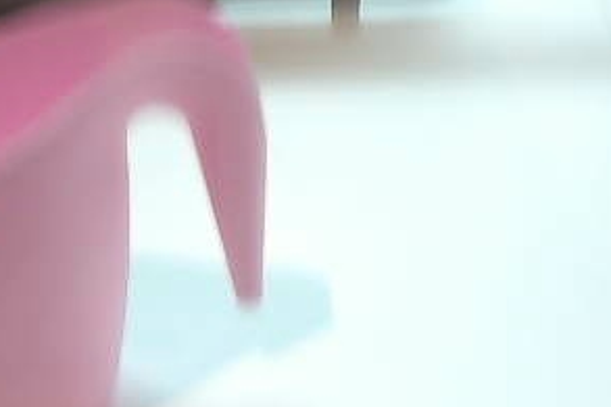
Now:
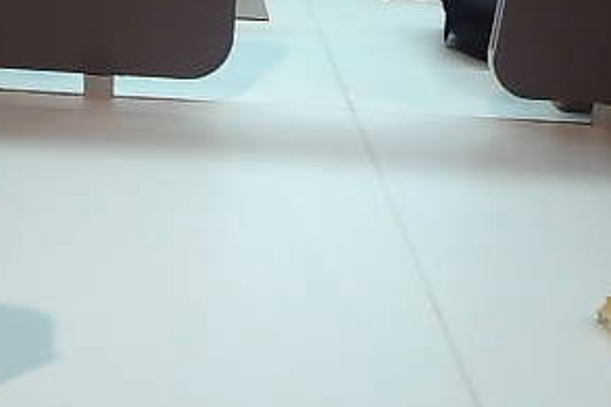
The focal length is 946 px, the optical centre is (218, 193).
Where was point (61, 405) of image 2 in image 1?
[343, 367]
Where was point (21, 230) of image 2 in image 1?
[291, 181]
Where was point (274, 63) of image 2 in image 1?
out of view
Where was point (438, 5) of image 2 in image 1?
out of view
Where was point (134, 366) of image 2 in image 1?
[401, 326]
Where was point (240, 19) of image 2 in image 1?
out of view
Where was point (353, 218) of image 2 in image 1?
[603, 147]
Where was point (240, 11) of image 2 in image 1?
out of view
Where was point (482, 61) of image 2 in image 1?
out of view
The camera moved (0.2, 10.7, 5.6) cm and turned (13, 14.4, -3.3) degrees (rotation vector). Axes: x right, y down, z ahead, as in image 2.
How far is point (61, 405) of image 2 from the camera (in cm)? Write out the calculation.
Same point in image 1: (343, 367)
Lens distortion: small
Corrected for the turn = (343, 367) rotated by (-13, -14.4, 3.3) degrees = (86, 604)
Shift in y = 604 - 405 = 199 px
Pixels from centre = 604 - 193 = 411 px
Depth = (focal length × move down - pixels from centre × move ahead) / shift = (946 × 10.7 - 411 × 5.6) / 199 = (10122.2 - 2301.6) / 199 = 7820.6 / 199 = 39.3 cm
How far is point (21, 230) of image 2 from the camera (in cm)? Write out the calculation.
Same point in image 1: (291, 181)
Lens distortion: small
Corrected for the turn = (291, 181) rotated by (-13, -14.4, 3.3) degrees = (44, 398)
Shift in y = 398 - 230 = 168 px
Pixels from centre = 398 - 193 = 205 px
Depth = (focal length × move down - pixels from centre × move ahead) / shift = (946 × 10.7 - 205 × 5.6) / 168 = (10122.2 - 1148) / 168 = 8974.2 / 168 = 53.4 cm
